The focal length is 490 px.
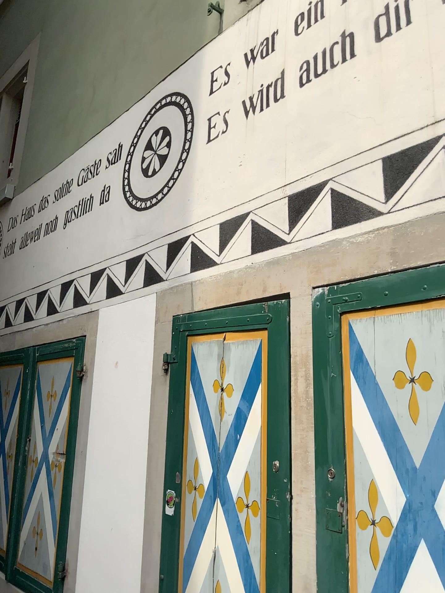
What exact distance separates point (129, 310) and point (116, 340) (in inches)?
8.1

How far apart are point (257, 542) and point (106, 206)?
85.9 inches

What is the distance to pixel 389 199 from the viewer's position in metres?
1.62

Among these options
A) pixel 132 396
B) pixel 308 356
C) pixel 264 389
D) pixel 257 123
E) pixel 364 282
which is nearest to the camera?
pixel 364 282

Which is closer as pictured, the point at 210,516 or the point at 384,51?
the point at 384,51

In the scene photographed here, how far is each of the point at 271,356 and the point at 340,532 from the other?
64cm

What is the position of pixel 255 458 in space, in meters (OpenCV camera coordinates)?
(0.13, 0.64, 1.87)

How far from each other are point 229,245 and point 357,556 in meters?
1.28

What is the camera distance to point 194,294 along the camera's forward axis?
233 centimetres

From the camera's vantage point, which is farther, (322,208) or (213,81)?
(213,81)

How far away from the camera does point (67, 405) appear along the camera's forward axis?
3109mm

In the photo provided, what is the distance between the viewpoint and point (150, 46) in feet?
10.4

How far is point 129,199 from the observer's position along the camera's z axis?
9.76ft

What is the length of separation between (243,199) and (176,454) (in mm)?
1204

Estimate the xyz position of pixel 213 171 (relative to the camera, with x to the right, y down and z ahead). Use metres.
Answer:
(-0.04, -0.57, 2.38)

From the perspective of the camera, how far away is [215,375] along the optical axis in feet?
6.97

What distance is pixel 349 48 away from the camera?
1.84 m

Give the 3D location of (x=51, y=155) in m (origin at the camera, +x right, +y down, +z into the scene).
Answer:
(-1.50, -1.19, 4.36)

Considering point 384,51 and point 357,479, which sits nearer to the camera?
point 357,479

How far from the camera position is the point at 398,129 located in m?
1.62

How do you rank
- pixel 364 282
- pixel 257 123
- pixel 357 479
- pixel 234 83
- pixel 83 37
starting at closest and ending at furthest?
1. pixel 357 479
2. pixel 364 282
3. pixel 257 123
4. pixel 234 83
5. pixel 83 37

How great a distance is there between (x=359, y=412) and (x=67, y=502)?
6.79 ft

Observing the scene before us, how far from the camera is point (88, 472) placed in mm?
2824
